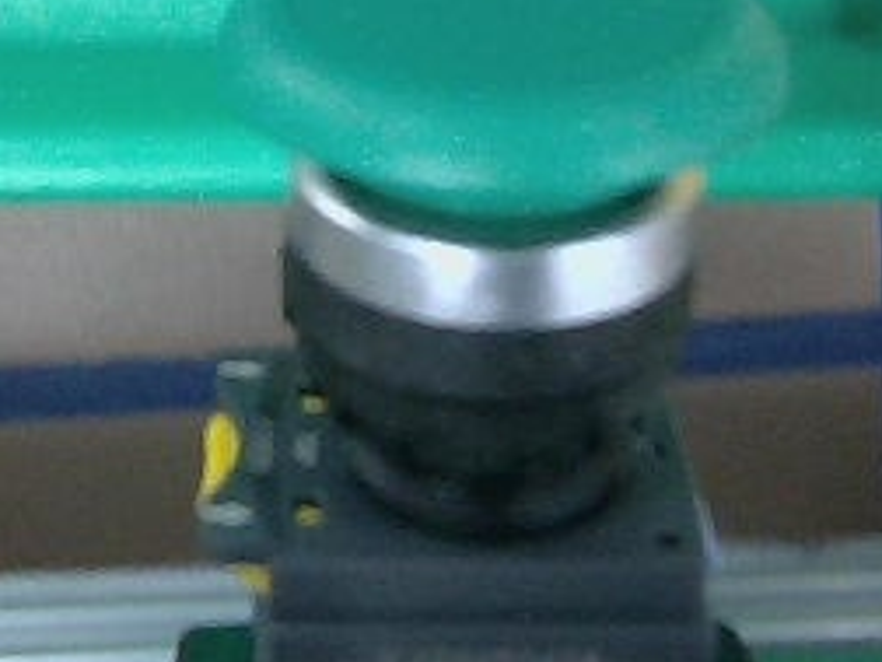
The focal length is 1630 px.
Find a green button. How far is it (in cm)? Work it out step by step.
Location: (495, 50)
Opposite edges: (222, 68), (789, 68)
Size in the image = 789 − 222 = 567 px
Physical size ≈ 4.1 cm
Distance = focal length × physical size ÷ size in the image = 1630 × 4.1 ÷ 567 = 11.8 cm
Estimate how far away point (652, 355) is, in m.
0.117
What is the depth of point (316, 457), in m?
0.128
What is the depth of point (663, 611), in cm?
12.1
